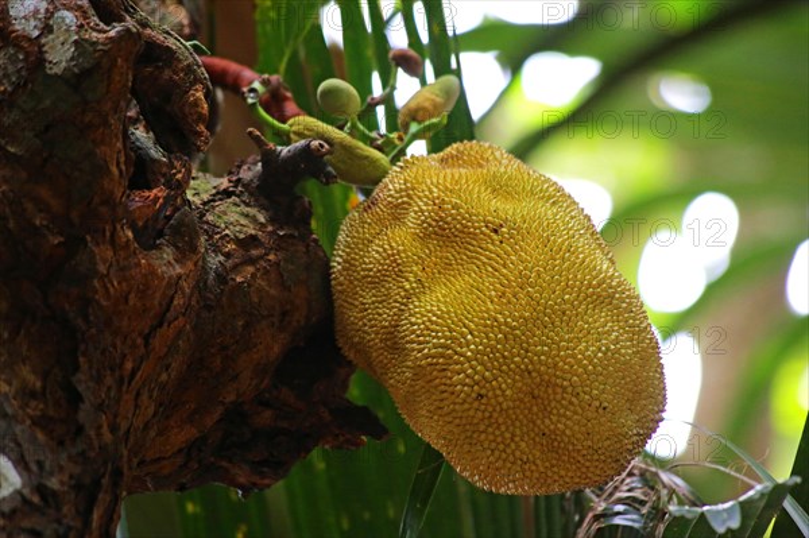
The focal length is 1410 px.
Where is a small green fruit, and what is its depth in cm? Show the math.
Location: (430, 101)
Opposite edges: (399, 123), (460, 81)
Span in pixels = sqrt((460 - 399)^2 + (123 - 81)^2) = 74 px
Actual span: about 7.0 cm
Depth = focal length * actual span / span in pixels = 1410 * 7.0 / 74 = 133.4 cm
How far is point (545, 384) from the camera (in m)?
1.140
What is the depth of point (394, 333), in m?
1.219
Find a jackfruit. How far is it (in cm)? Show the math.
Location: (496, 322)
Opposite edges: (383, 180), (618, 471)
Span in pixels = sqrt((618 - 383)^2 + (471 - 180)^2) = 374 px
Actual span: about 31.3 cm
Depth = focal length * actual span / span in pixels = 1410 * 31.3 / 374 = 118.0 cm
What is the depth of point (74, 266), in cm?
102.1
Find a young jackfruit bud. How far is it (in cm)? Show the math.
Location: (343, 151)
Opposite edges: (290, 119), (383, 177)
Span in pixels = sqrt((383 - 290)^2 + (177 - 119)^2) = 110 px
Actual span: about 10.1 cm
Depth = focal length * actual span / span in pixels = 1410 * 10.1 / 110 = 129.5 cm
